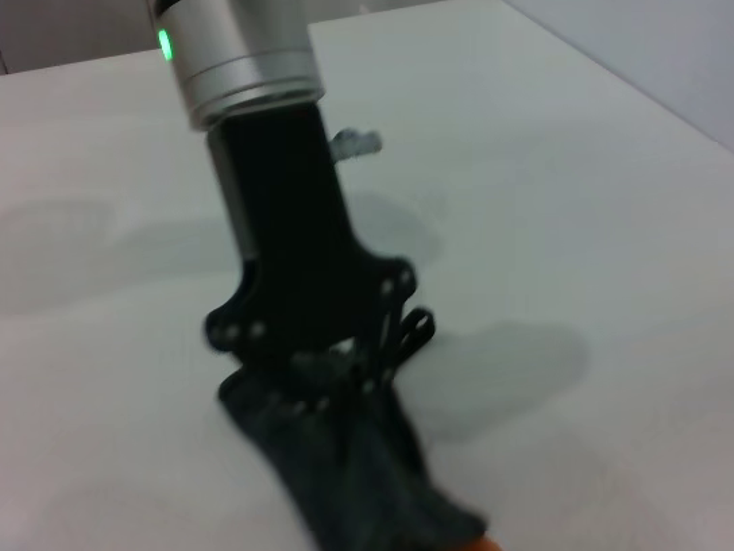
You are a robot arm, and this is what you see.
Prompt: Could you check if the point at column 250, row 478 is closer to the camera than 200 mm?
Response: no

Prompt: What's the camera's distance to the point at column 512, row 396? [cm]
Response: 41.1 cm

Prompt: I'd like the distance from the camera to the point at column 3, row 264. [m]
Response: 0.507 m

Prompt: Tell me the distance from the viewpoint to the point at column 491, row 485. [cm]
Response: 36.9 cm

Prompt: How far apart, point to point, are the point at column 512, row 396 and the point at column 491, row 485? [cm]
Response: 5.6 cm

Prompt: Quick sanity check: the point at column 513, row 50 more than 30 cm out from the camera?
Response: yes

